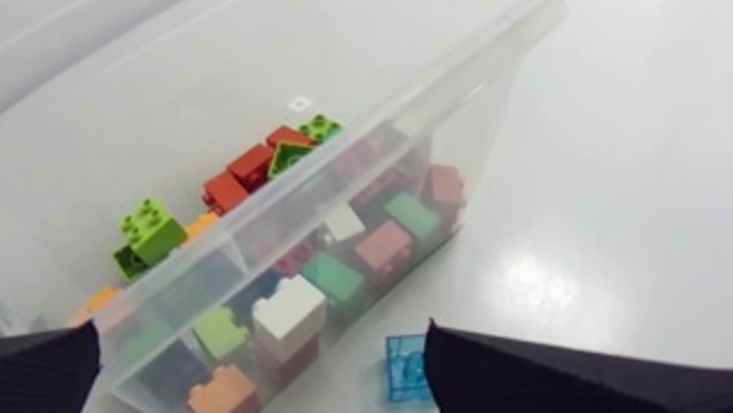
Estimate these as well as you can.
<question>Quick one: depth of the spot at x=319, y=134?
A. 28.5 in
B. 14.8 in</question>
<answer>B</answer>
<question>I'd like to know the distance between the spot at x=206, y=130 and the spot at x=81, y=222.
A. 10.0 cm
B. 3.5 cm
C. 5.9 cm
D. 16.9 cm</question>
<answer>A</answer>
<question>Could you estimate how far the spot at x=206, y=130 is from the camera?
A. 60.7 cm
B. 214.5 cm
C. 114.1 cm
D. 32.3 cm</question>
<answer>D</answer>
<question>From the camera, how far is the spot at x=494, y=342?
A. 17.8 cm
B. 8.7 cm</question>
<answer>B</answer>
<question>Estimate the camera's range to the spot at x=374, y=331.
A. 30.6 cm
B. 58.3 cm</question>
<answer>A</answer>
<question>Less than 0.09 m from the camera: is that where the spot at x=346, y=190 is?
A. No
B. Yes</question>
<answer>A</answer>
